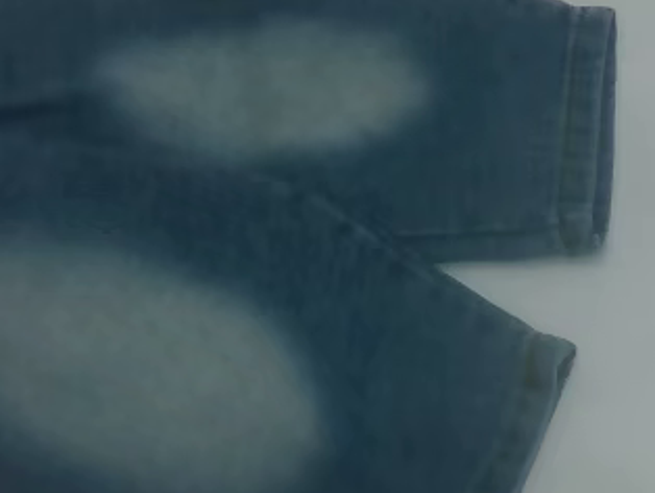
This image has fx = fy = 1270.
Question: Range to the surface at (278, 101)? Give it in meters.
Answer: 0.639 m

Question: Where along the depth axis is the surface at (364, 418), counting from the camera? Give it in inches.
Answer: 19.8 in

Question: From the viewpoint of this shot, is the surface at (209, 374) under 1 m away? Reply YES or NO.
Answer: YES

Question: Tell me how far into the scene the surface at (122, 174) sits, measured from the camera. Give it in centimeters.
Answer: 59.1 cm

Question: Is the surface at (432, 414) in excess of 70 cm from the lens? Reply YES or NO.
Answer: NO

